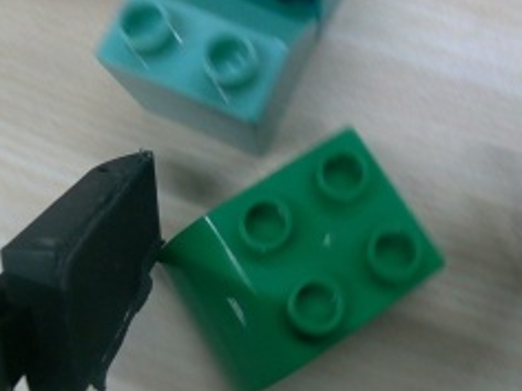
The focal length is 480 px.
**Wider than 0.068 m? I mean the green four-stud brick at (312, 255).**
no

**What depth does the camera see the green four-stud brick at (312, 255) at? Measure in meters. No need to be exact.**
Roughly 0.08 m from the viewpoint.

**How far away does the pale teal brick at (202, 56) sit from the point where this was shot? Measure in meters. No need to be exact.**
0.08 m.

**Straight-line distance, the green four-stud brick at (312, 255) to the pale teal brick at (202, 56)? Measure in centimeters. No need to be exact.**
Close to 4 cm.

